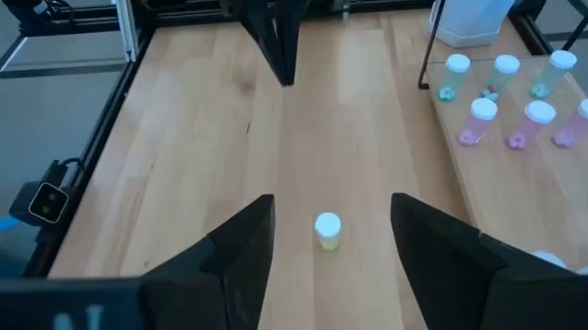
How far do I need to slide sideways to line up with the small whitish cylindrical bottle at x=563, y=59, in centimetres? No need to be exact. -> right by 30 cm
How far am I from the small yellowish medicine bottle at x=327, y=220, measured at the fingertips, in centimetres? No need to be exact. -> 23 cm
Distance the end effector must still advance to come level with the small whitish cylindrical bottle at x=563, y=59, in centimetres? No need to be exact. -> 30 cm
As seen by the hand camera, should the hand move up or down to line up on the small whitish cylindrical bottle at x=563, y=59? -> up
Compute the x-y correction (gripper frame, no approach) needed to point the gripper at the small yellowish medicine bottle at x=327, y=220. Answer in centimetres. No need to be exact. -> right by 1 cm, down by 13 cm
